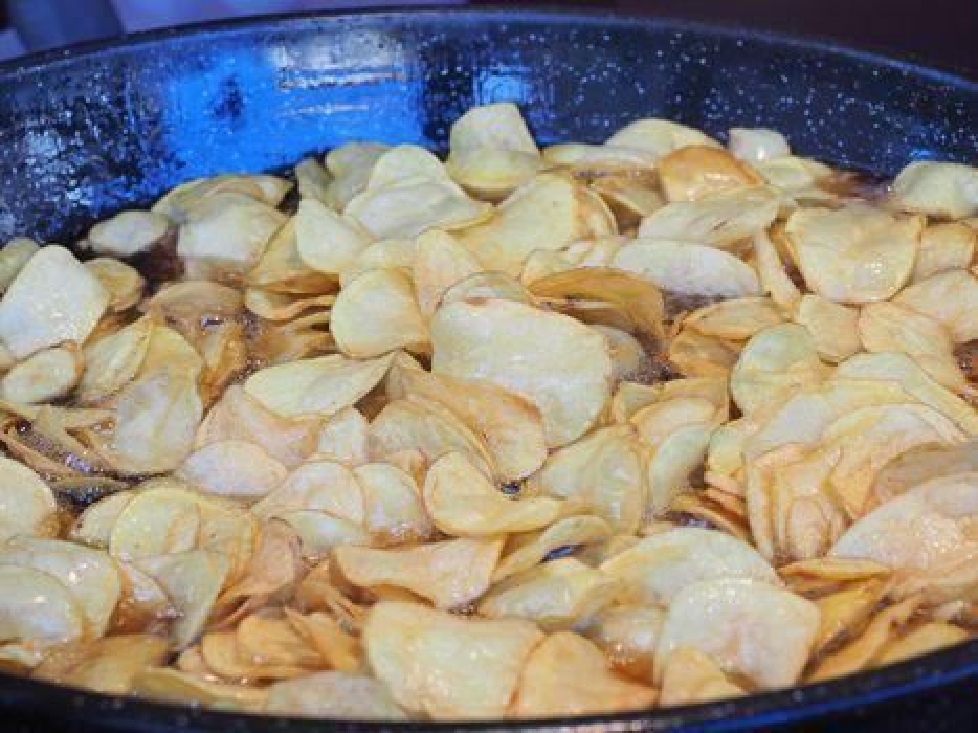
Question: At what distance from the camera does the pale potato chip at pixel 445,658 appear?
Answer: Roughly 65.8 cm

